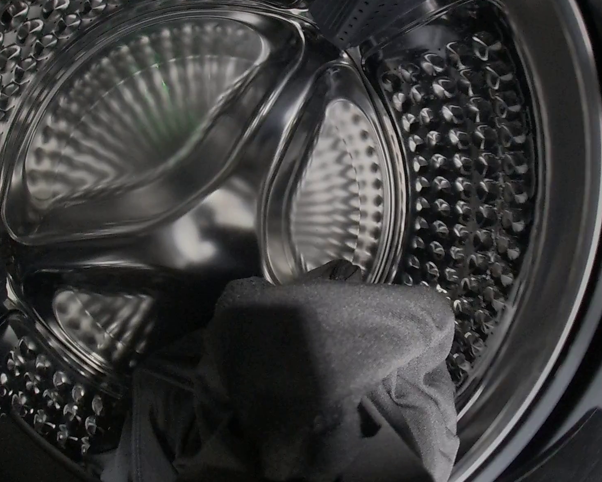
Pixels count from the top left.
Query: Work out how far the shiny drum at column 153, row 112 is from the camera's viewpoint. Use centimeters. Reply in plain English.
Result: Measured from the camera, the shiny drum at column 153, row 112 is 13.9 centimeters away.
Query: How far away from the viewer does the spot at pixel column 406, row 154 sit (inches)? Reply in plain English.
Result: The spot at pixel column 406, row 154 lies at roughly 10.2 inches from the camera.
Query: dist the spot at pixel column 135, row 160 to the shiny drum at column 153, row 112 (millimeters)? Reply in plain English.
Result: Measured point to point, the spot at pixel column 135, row 160 and the shiny drum at column 153, row 112 are 43 millimeters apart.
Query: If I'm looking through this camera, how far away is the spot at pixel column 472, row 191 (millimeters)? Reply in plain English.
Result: The camera is separated from the spot at pixel column 472, row 191 by 193 millimeters.
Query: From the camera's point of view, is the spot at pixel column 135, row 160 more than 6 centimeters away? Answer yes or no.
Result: Yes.
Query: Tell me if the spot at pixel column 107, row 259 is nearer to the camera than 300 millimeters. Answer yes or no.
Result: Yes.
